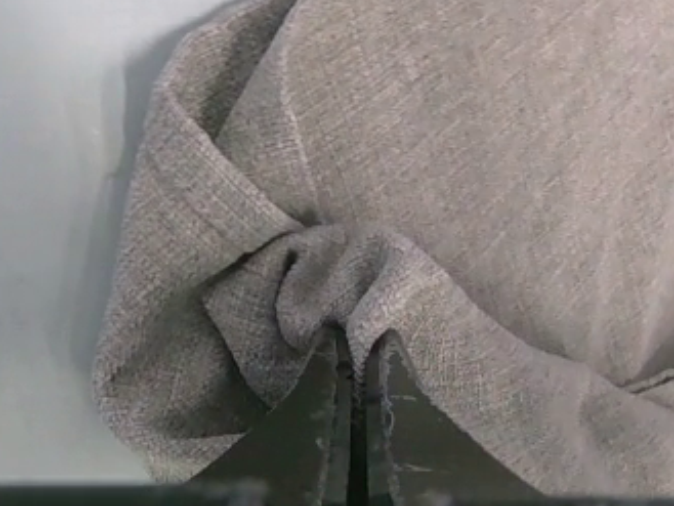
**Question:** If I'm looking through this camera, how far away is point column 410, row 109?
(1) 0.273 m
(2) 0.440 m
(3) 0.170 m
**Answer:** 3

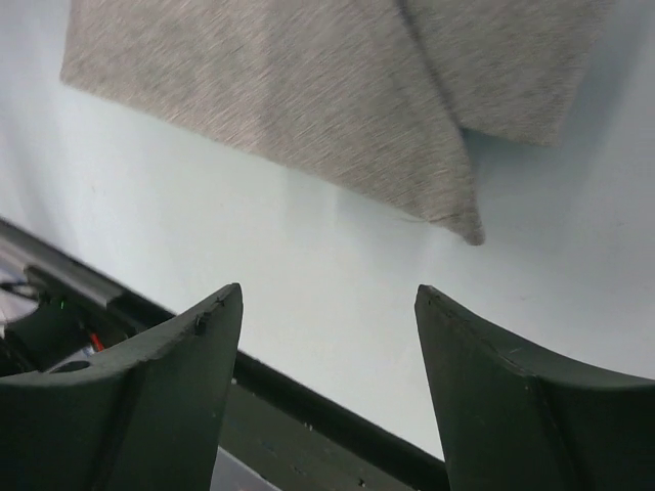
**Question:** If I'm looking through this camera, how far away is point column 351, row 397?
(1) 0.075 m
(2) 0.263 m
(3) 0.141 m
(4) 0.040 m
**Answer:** 2

